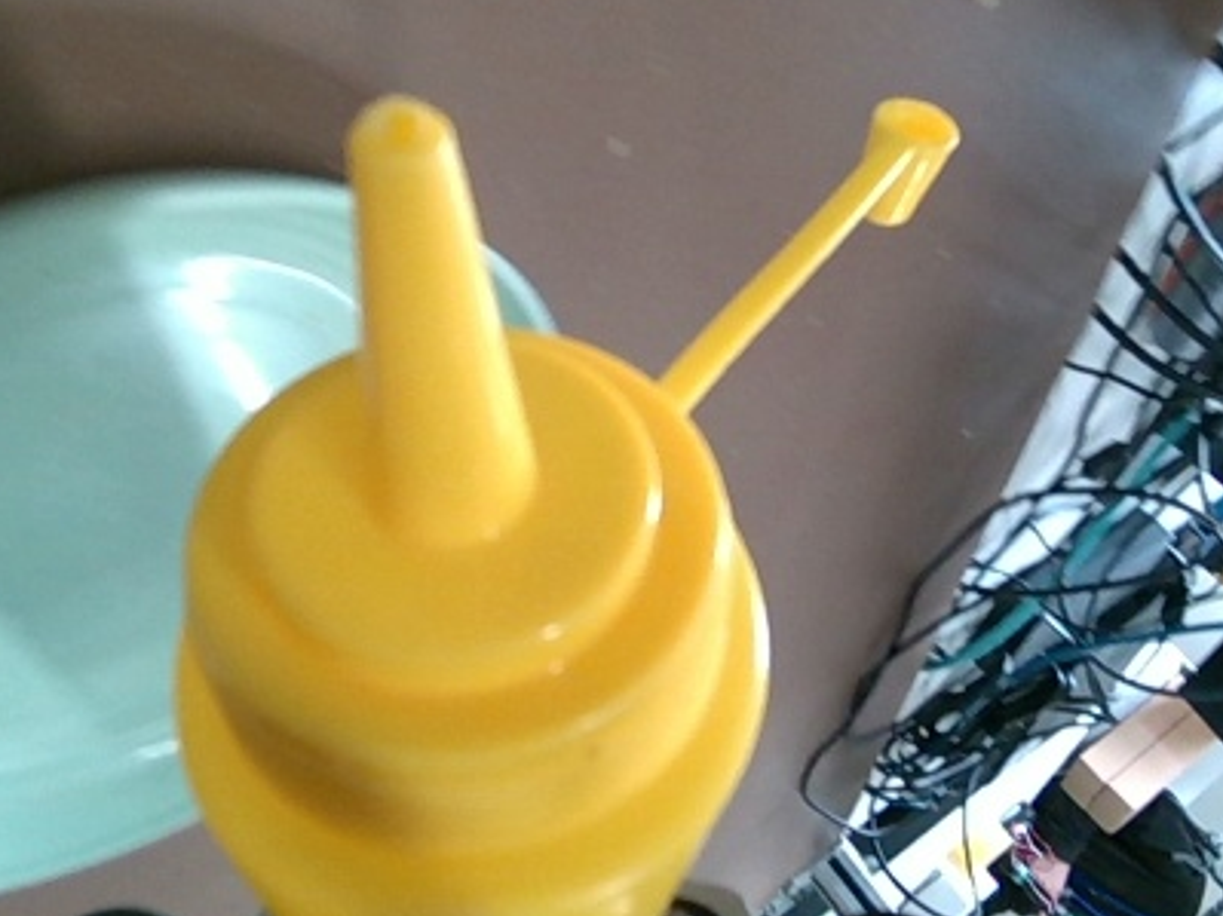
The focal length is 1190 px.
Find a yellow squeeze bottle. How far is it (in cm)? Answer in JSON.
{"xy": [470, 675], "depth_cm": 8.0}
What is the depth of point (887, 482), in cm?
55.5
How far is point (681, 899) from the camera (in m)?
0.120
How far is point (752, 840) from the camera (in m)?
0.882
